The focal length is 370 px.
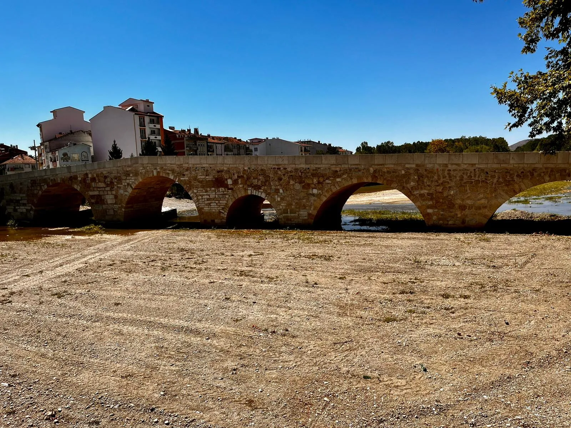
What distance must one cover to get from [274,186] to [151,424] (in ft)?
44.1

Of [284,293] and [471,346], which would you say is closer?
[471,346]

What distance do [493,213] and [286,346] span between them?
11838 mm

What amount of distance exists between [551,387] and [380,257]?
6.58m

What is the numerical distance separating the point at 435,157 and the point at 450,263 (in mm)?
6093

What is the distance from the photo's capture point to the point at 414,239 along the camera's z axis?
13.3 meters

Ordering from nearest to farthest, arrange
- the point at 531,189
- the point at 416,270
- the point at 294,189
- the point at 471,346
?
the point at 471,346 → the point at 416,270 → the point at 294,189 → the point at 531,189

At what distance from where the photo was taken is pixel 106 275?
1017cm

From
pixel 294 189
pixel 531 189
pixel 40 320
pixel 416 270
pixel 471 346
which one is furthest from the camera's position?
pixel 531 189

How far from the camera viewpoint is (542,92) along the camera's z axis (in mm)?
11094

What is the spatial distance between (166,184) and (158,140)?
32.4m

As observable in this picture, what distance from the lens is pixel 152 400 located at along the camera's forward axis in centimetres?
463

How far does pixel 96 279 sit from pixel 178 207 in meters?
23.4

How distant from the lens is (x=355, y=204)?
3114cm

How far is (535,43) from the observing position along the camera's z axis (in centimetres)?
1216

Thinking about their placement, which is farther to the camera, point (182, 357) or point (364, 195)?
point (364, 195)

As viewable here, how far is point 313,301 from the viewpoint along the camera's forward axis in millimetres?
7602

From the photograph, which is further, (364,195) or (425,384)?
(364,195)

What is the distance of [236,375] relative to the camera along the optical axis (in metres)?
5.10

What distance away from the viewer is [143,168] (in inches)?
759

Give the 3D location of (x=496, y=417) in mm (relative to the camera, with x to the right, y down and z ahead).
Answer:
(2290, 2212, 4074)

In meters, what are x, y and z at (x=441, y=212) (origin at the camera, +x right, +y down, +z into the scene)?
(6.26, -0.05, 15.01)

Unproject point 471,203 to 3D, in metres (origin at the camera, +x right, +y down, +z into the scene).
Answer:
(7.18, -0.39, 14.50)
